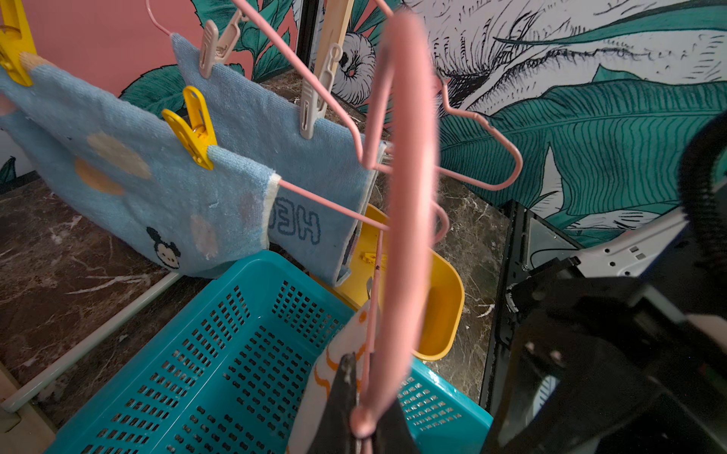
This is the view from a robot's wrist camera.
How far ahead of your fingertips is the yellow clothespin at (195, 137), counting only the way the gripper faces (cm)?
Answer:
10.7cm
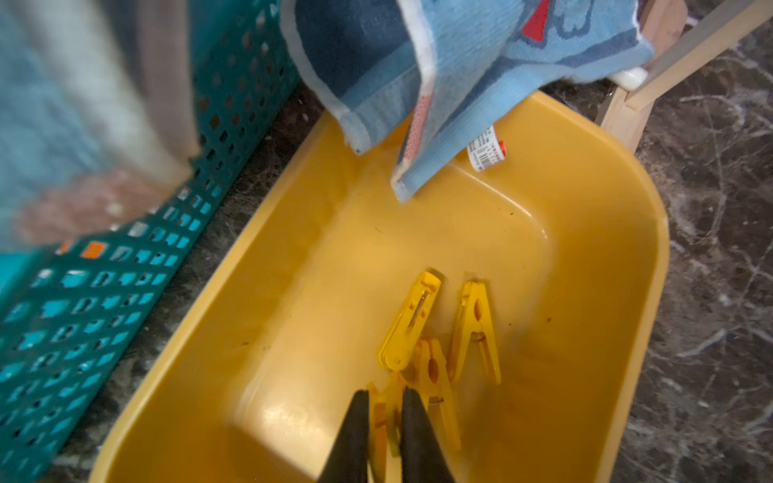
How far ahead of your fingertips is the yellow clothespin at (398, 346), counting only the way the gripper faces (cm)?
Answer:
4.9cm
